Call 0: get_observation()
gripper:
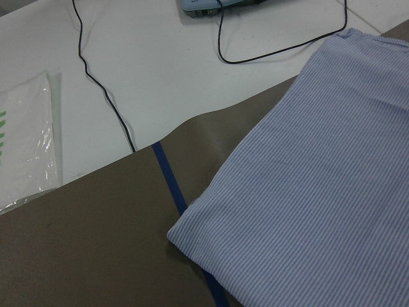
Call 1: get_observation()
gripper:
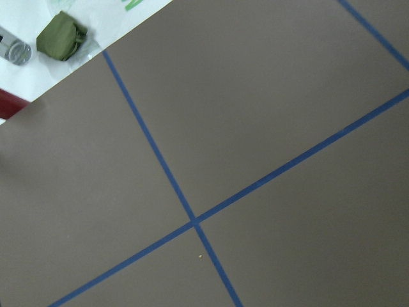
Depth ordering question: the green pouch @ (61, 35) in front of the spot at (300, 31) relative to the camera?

no

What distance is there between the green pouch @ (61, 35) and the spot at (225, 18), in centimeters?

My estimate is 43.5 centimetres.

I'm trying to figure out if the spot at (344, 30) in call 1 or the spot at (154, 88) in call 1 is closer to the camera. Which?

Looks like the spot at (344, 30) in call 1.

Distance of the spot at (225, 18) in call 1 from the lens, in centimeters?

Roughly 54.2 centimetres from the viewpoint.

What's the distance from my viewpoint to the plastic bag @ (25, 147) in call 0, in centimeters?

Roughly 51.0 centimetres from the viewpoint.

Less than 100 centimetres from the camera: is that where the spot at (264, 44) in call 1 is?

yes

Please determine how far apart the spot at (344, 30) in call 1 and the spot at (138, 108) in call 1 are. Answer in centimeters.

I'd say 37.1 centimetres.

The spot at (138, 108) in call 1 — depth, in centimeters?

The spot at (138, 108) in call 1 sits about 54.8 centimetres away.

